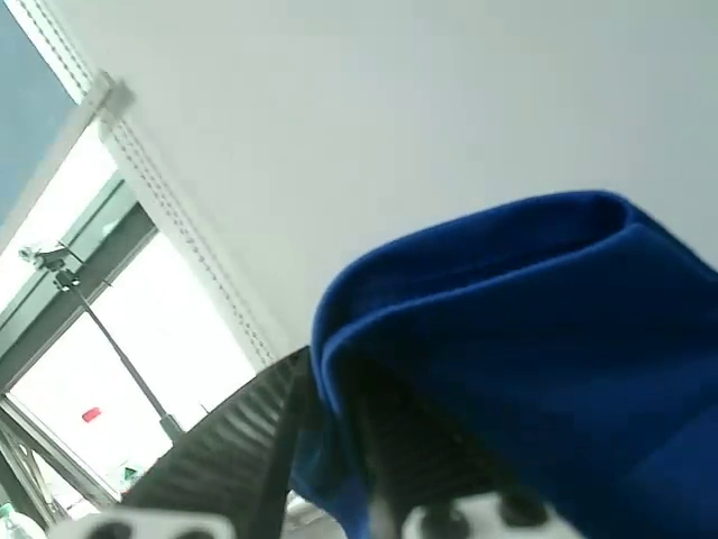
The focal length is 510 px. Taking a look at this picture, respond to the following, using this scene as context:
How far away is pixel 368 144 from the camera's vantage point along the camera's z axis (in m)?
0.534

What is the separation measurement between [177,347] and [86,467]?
0.552 metres

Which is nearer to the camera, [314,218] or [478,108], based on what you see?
[478,108]

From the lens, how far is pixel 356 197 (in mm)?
556

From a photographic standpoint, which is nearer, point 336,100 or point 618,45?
point 618,45

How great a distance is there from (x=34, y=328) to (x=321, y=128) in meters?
1.081

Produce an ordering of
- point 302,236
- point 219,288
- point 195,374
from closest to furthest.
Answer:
1. point 302,236
2. point 219,288
3. point 195,374

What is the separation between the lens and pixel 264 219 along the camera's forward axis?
2.011 ft

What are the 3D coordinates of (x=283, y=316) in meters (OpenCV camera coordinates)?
(-0.094, 0.057, 0.641)

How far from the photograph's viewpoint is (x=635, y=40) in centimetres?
41.3

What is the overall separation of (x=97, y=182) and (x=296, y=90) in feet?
1.652

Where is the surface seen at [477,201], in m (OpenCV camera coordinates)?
(0.119, -0.069, 0.500)

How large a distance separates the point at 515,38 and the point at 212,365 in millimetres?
858

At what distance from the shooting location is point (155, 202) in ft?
2.207

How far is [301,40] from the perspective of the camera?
532 millimetres

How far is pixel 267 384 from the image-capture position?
11.5 centimetres

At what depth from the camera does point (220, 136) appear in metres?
0.604

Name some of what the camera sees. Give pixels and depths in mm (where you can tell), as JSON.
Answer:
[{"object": "tall window", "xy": [67, 449]}, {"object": "white ribbed strip", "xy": [169, 193], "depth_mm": 661}, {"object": "thin dark pole", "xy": [112, 347]}]
